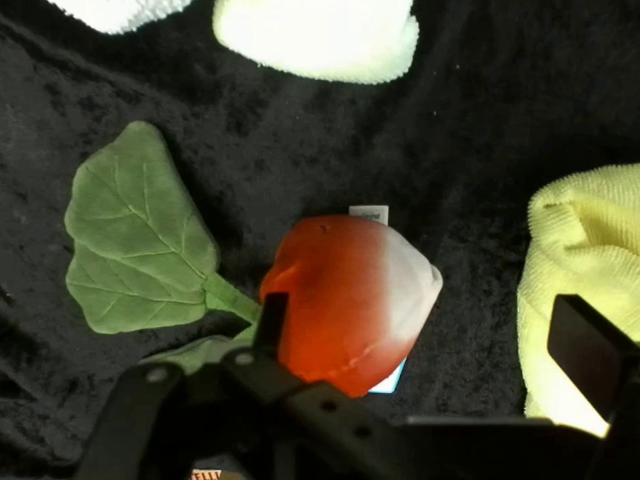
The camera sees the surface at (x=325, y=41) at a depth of 18 cm.
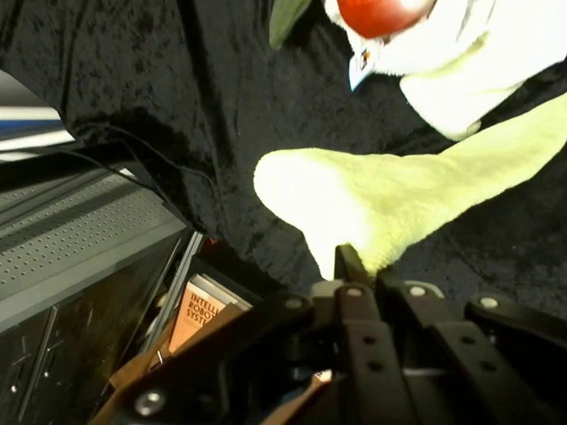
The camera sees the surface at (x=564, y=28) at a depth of 33 cm.
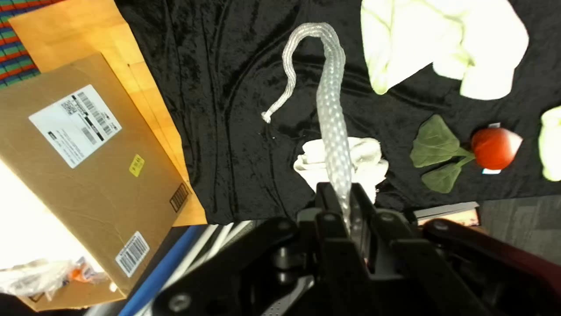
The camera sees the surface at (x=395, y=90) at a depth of 62 cm.
